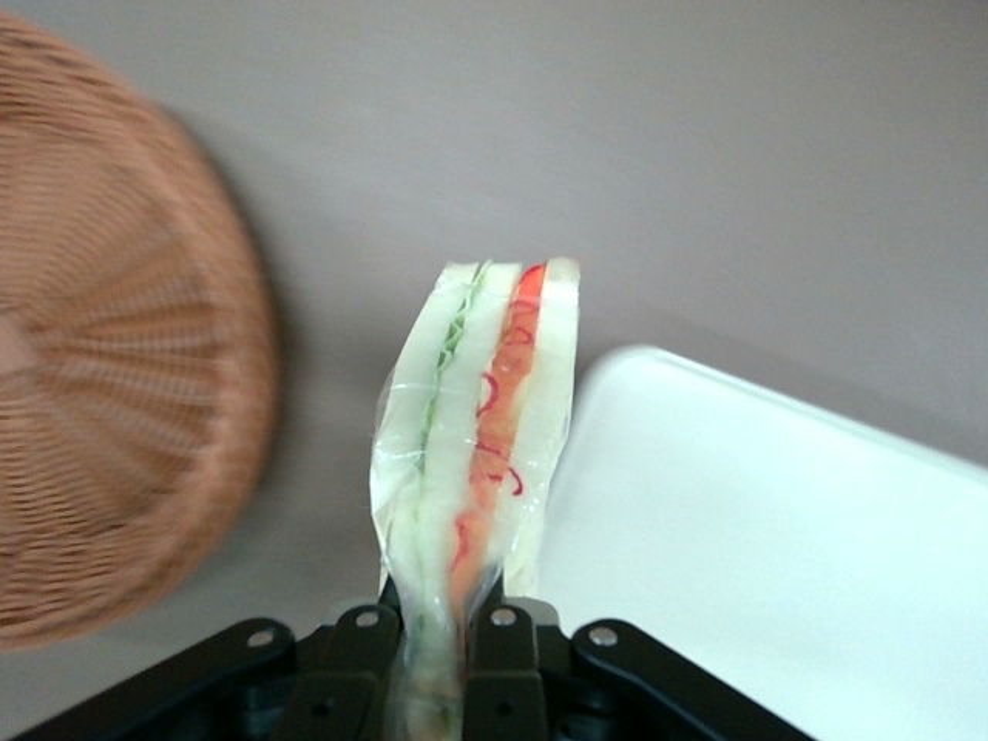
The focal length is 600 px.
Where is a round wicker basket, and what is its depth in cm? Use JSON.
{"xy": [139, 363], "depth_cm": 30.3}
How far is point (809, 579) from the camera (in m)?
0.356
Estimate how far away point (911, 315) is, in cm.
33.0
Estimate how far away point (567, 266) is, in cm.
18.1
